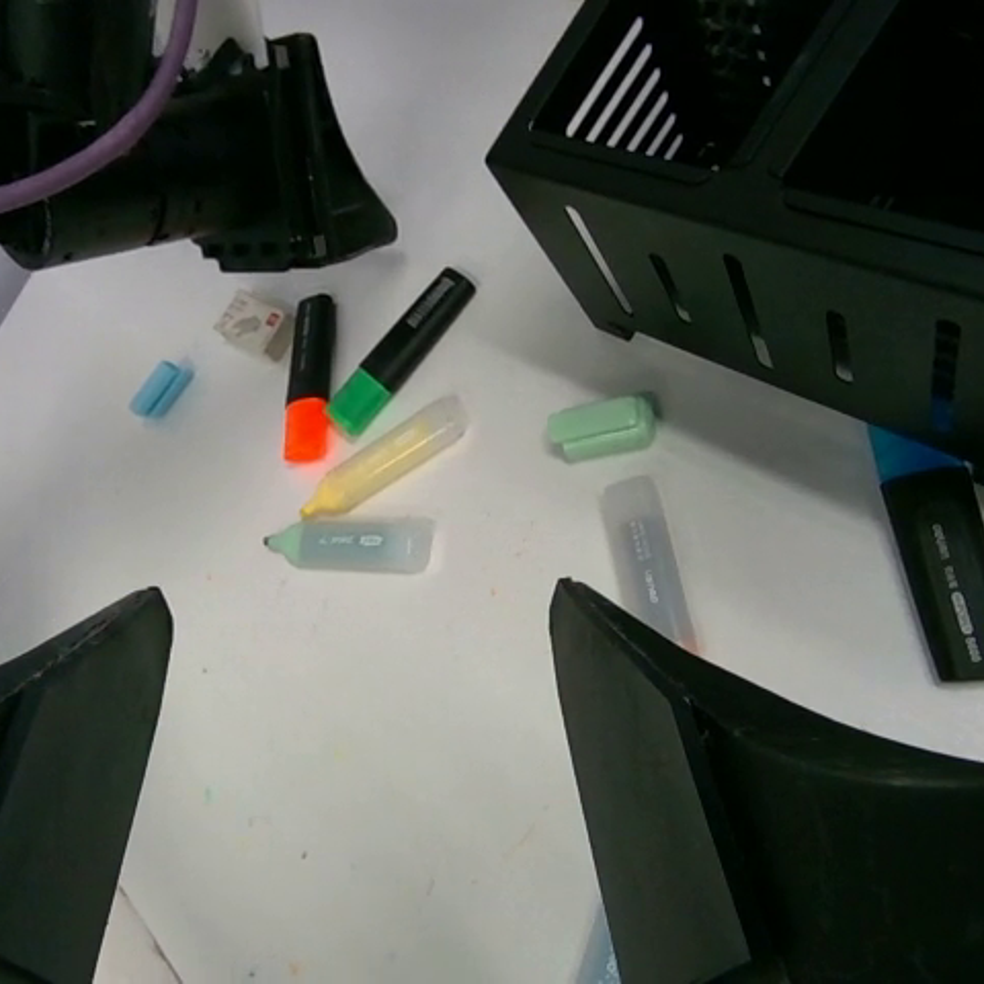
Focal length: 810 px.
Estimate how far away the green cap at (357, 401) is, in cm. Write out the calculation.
True size ~ 3.3 cm
Edges: (337, 427), (376, 380)
Size in the image = sqrt((376 - 337)**2 + (427 - 380)**2) = 61 px
Distance from the camera = focal length * true size / size in the image = 810 * 3.3 / 61 = 43.8 cm
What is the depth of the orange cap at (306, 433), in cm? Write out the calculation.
True size ~ 3.6 cm
Edges: (306, 398), (306, 462)
Size in the image = 462 - 398 = 64 px
Distance from the camera = focal length * true size / size in the image = 810 * 3.6 / 64 = 45.6 cm
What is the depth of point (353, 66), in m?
0.55
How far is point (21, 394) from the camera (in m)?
0.65
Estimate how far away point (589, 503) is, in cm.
36.5
